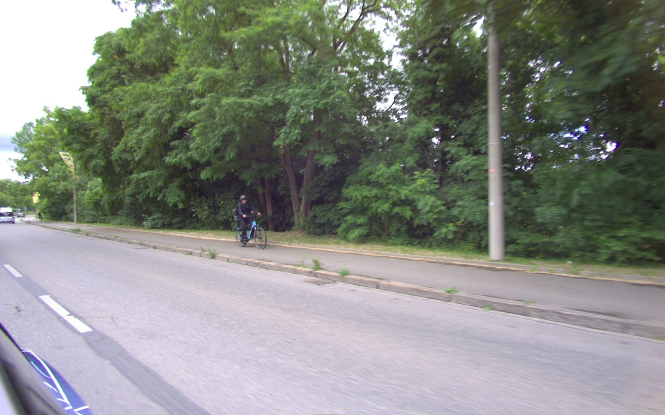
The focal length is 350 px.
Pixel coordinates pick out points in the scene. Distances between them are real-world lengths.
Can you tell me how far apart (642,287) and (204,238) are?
15304 millimetres

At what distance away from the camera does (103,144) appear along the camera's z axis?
23.9m

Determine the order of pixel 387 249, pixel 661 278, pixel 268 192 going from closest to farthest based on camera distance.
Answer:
pixel 661 278 → pixel 387 249 → pixel 268 192

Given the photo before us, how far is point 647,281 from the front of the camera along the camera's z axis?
5758 mm

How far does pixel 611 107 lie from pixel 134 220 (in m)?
32.6

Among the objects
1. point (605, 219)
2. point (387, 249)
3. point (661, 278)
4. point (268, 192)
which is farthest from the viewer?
point (268, 192)

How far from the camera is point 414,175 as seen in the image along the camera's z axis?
11455 millimetres

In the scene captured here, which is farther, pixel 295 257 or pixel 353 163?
pixel 353 163

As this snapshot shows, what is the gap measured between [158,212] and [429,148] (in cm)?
1934

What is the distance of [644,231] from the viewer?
22.1 feet

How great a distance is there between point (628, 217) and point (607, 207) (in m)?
0.41

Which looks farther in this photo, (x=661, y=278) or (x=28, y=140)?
(x=28, y=140)

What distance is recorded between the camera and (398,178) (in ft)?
33.5

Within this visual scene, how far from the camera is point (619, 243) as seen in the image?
6.68 meters

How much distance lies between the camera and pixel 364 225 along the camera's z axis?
434 inches

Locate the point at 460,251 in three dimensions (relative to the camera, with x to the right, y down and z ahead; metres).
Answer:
(3.68, 1.22, 9.57)

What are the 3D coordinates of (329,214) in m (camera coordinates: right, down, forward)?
(0.10, 0.31, 13.09)

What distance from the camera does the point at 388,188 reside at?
10.8m

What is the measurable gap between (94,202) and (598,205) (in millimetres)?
37528

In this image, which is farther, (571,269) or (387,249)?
(387,249)

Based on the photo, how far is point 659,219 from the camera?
7610 millimetres

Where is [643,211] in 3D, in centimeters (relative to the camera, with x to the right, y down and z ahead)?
(656, 10, 718)

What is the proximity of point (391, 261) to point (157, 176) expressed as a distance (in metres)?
17.0
